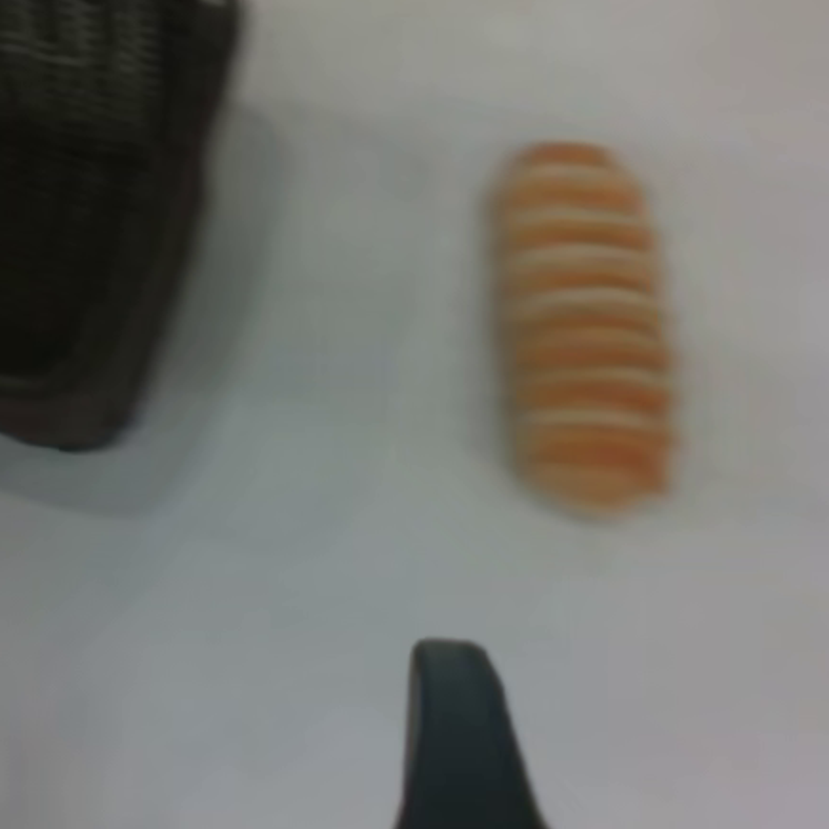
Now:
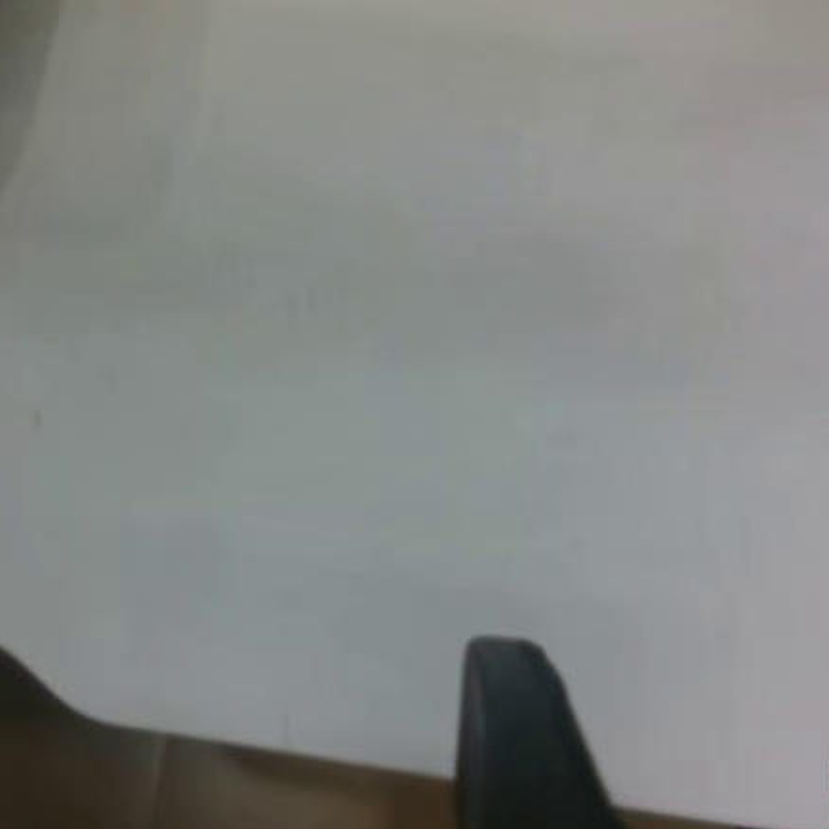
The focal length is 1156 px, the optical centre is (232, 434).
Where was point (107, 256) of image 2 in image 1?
[282, 566]
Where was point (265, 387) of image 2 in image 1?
hidden
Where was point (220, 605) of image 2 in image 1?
out of view
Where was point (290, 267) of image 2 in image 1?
[485, 603]
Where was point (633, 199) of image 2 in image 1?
out of view
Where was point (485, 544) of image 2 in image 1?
out of view
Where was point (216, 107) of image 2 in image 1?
[416, 411]
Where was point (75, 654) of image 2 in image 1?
out of view
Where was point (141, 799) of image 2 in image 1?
out of view
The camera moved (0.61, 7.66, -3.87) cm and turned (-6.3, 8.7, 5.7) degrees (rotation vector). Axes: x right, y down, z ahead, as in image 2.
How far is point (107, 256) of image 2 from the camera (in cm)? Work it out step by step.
Same point in image 1: (282, 566)
Lens distortion: small
Corrected for the turn = (282, 566) rotated by (6.3, -8.7, -5.7) degrees = (113, 442)
Parallax in y = 442 - 256 = 186 px
Pixels from centre = 442 - 434 = 8 px
Depth = (focal length * move down - pixels from centre * move ahead) / parallax = (1156 * 7.66 - 8 * (-3.87)) / 186 = (8854.96 - (-30.96)) / 186 = 8885.92 / 186 = 47.8 cm
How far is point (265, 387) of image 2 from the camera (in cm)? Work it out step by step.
Same point in image 1: hidden, so can't triangulate
Depth ≈ 46.2 cm
